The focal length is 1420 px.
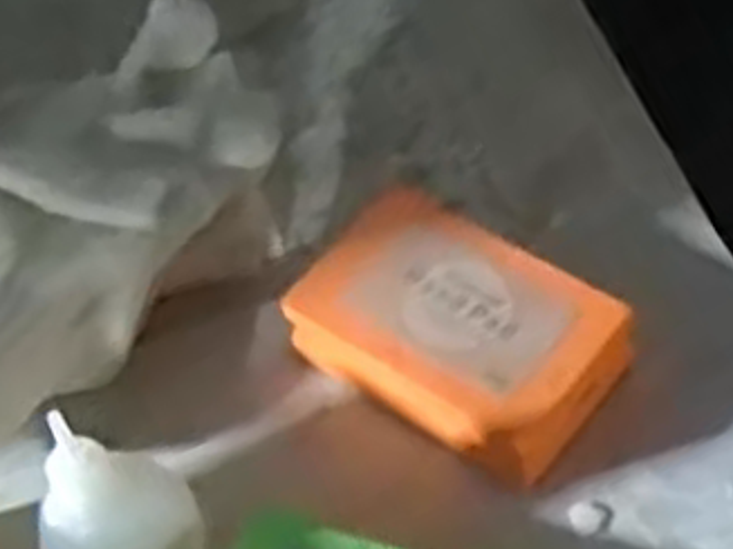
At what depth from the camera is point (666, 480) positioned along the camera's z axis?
414mm

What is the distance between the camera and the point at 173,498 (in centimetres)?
39.2

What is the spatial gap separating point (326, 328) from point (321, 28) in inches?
6.52

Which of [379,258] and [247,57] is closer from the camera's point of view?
[379,258]

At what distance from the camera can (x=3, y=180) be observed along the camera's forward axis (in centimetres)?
43.3

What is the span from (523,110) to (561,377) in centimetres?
15.1

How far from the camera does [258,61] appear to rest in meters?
0.55

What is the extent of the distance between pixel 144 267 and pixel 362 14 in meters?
0.16

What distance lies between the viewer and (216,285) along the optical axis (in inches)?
19.29

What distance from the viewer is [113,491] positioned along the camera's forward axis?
1.198 ft

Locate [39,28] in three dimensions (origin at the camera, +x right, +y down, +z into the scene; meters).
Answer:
(-0.129, -0.097, 0.573)

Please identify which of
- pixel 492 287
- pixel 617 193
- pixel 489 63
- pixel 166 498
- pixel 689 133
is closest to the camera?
pixel 166 498

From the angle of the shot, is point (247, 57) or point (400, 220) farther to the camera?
point (247, 57)

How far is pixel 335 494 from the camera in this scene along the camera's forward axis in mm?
426

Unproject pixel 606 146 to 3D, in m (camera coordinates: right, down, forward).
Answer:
(0.086, -0.046, 0.507)

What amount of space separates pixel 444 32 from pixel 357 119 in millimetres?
60

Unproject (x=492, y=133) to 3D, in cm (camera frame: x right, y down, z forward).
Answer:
(4.6, -5.2, 52.1)

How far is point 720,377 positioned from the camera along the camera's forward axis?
1.419 ft

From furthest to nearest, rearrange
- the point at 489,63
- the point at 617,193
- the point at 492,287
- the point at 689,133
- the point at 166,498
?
the point at 689,133
the point at 489,63
the point at 617,193
the point at 492,287
the point at 166,498

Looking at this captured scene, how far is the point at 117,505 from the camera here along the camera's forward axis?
36.8 cm

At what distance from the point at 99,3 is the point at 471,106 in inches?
6.17

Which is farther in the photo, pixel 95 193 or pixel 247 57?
pixel 247 57

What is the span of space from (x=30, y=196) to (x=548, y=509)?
0.18 m
